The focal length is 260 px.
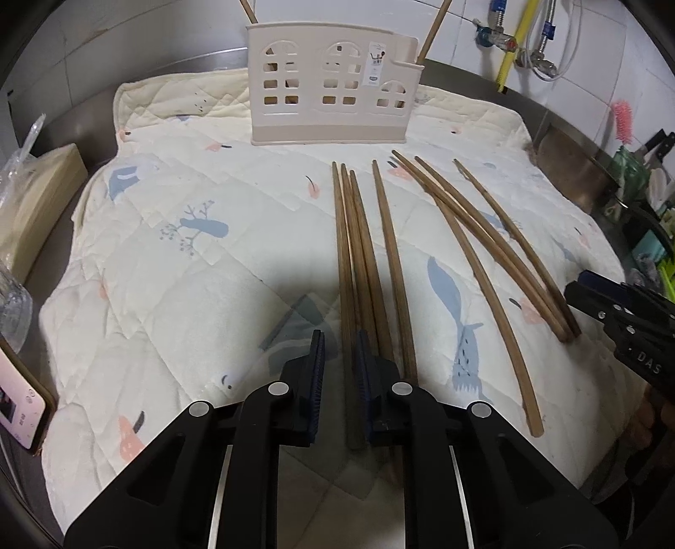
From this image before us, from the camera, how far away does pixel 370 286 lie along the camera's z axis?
0.507 feet

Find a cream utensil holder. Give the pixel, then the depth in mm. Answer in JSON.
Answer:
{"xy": [329, 93], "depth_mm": 224}

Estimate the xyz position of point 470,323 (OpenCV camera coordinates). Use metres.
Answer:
(0.081, 0.031, 0.146)

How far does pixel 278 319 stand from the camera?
0.138 m

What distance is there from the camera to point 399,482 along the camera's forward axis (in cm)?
9.0

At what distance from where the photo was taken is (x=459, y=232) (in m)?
0.194

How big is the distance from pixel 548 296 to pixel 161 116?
484 millimetres

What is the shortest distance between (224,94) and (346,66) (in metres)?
0.170

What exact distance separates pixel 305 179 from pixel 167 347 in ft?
0.572

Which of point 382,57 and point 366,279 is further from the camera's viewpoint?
point 382,57

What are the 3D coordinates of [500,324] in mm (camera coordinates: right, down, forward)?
(105, 34, 145)

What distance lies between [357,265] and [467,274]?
0.080 metres

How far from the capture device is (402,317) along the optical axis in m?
0.143

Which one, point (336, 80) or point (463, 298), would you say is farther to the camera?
point (336, 80)

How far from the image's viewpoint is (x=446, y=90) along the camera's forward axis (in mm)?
340

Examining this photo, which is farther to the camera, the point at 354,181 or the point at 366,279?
the point at 354,181

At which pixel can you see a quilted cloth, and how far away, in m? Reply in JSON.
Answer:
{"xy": [168, 262], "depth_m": 0.152}

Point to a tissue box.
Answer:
(33, 198)

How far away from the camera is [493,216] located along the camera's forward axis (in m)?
0.219

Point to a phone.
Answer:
(17, 406)

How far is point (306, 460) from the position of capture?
9.5 centimetres
